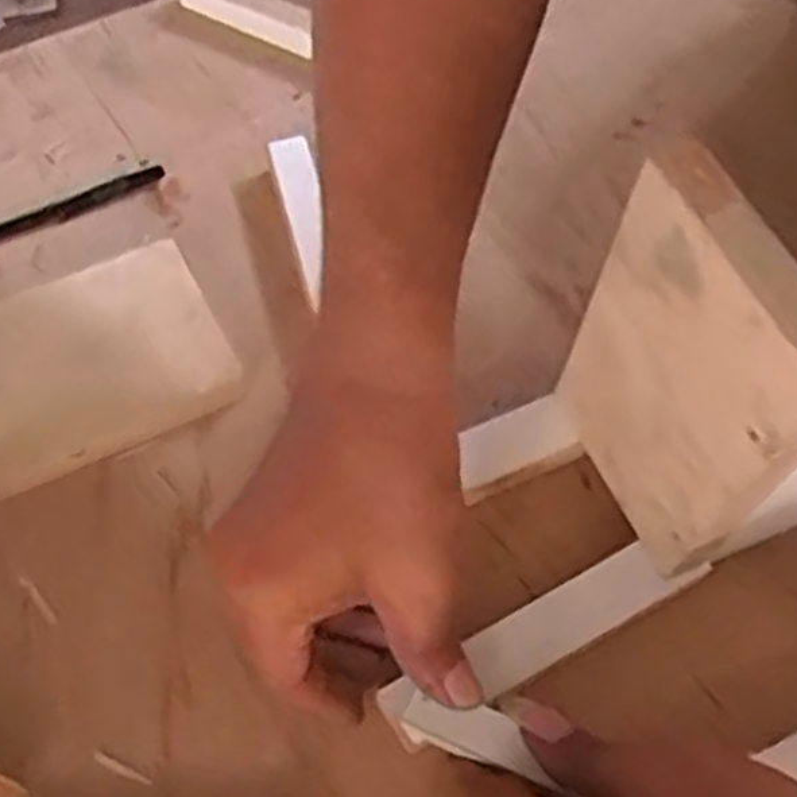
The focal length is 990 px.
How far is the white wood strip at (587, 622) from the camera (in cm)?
40.0
